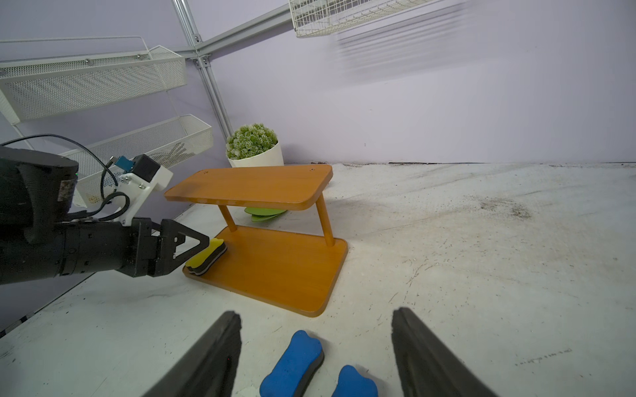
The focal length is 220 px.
distance camera to the blue eraser at pixel x=288, y=379 (cm):
22.3
the blue eraser at pixel x=288, y=379 side relative to gripper (left/right):
left
gripper-frame up/down to the blue eraser at pixel x=288, y=379 (cm):
down by 16.7
